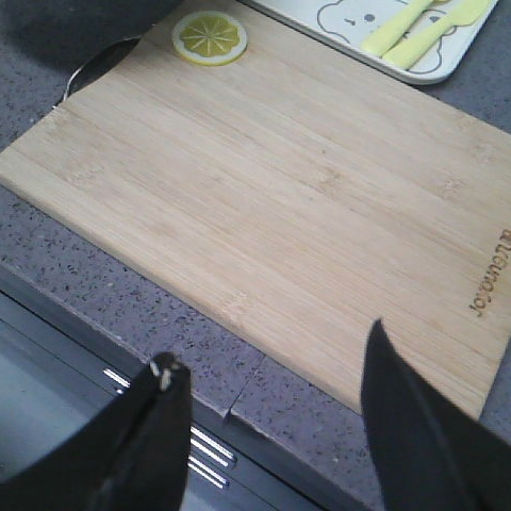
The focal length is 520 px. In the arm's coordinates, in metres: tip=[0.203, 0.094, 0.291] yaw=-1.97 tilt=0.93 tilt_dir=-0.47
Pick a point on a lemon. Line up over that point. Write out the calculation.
Lemon: pixel (208, 37)
Going straight down, the gripper lands at: (247, 491)
Offset right in the picture ≈ -0.033 m
Offset up in the picture ≈ 0.317 m
Picture right, in the arm's axes = (cos(yaw), sin(yaw)) = (cos(-1.97), sin(-1.97)) = (-0.389, -0.921)
Picture up, in the arm's axes = (-sin(yaw), cos(yaw)) = (0.921, -0.389)
Move = offset right × picture right + offset up × picture up = -0.033 × (-0.389, -0.921) + 0.317 × (0.921, -0.389) = (0.305, -0.093) m
Goal = tip + move = (0.203, 0.094) + (0.305, -0.093) = (0.508, 0.001) m
Length of the move = √(0.305² + (-0.093)²) = 0.319 m
Lined up before the move (within 0.02 m)? 0.319 ≥ 0.02, so no
